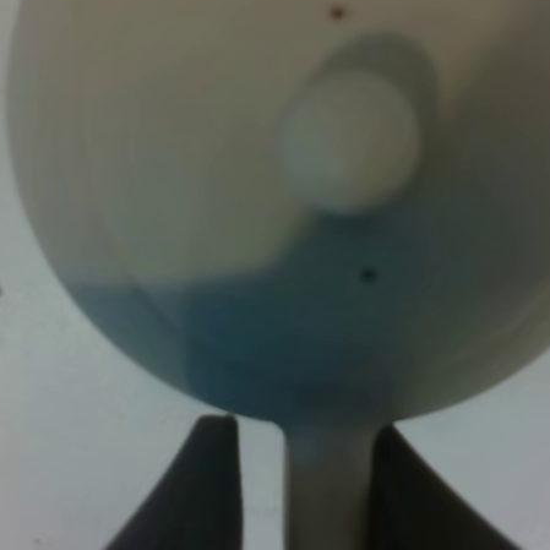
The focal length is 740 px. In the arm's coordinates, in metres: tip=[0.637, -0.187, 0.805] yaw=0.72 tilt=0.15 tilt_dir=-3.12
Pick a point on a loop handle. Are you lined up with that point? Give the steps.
Loop handle: pixel (328, 501)
Spot straight below the gripper: (285, 341)
Offset right in the picture ~ 0.008 m
Offset up in the picture ~ 0.001 m
Picture right, in the arm's axes = (cos(yaw), sin(yaw)) = (cos(0.72), sin(0.72)) = (0.752, 0.659)
Picture up, in the arm's axes = (-sin(yaw), cos(yaw)) = (-0.659, 0.752)
Move = offset right * picture right + offset up * picture up = 0.008 * (0.752, 0.659) + 0.001 * (-0.659, 0.752) = (0.005, 0.006) m
New position = tip + move = (0.637, -0.187) + (0.005, 0.006) = (0.642, -0.181) m
Distance to move = sqrt(0.005**2 + 0.006**2) = 0.008 m
Lined up (within 0.02 m)? 0.008 < 0.02, so yes
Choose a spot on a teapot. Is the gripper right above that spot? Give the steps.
Teapot: pixel (230, 146)
Spot straight below the gripper: (285, 341)
Offset right in the picture ~ -0.012 m
Offset up in the picture ~ 0.041 m
Picture right, in the arm's axes = (cos(yaw), sin(yaw)) = (cos(0.72), sin(0.72)) = (0.752, 0.659)
Picture up, in the arm's axes = (-sin(yaw), cos(yaw)) = (-0.659, 0.752)
Move = offset right * picture right + offset up * picture up = -0.012 * (0.752, 0.659) + 0.041 * (-0.659, 0.752) = (-0.036, 0.023) m
New position = tip + move = (0.637, -0.187) + (-0.036, 0.023) = (0.601, -0.164) m
Distance to move = sqrt((-0.036)**2 + 0.023**2) = 0.043 m
Lined up (within 0.02 m)? 0.043 >= 0.02, so no
